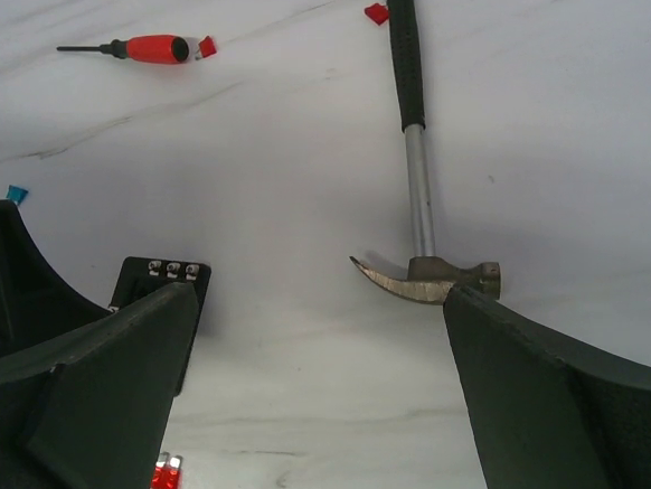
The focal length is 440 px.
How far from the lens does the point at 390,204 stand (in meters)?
0.272

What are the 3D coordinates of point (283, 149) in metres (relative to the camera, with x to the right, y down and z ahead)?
(-0.030, -0.067, 0.309)

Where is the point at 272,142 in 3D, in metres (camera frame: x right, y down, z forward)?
(-0.038, -0.073, 0.314)

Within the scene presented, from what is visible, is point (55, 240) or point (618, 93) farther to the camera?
point (55, 240)

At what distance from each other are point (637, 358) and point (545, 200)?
0.300ft

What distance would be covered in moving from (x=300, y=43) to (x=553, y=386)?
321 millimetres

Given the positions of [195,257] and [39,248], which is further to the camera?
[39,248]

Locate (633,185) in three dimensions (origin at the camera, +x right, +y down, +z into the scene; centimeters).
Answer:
(16.7, -3.2, 23.4)

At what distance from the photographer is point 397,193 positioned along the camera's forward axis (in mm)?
273

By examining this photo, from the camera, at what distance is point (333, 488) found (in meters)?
0.228

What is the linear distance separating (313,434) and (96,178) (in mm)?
263

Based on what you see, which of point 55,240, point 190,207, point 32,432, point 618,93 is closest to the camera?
point 32,432

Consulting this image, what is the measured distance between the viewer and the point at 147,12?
407mm

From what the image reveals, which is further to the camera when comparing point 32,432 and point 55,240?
point 55,240

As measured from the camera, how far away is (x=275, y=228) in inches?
11.40

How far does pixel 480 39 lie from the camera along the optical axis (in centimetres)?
29.2

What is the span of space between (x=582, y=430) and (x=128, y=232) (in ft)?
1.044

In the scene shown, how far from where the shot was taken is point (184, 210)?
1.039 ft

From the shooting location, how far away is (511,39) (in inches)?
11.22

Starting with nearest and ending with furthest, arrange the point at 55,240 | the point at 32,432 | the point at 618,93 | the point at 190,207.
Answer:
the point at 32,432 < the point at 618,93 < the point at 190,207 < the point at 55,240

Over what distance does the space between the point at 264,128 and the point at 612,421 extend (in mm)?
292

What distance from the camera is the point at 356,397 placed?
24.0 centimetres

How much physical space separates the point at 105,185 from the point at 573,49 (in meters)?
0.347
